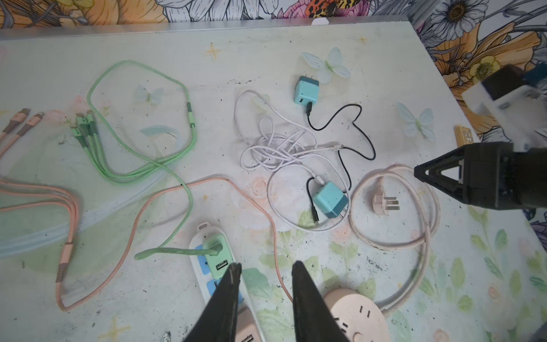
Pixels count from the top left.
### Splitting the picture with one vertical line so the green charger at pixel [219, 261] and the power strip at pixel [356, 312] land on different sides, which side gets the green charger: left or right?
left

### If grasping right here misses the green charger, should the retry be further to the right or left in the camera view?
left

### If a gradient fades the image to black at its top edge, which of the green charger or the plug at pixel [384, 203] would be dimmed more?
the plug

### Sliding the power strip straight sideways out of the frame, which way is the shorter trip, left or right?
right

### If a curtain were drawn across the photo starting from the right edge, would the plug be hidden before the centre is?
yes

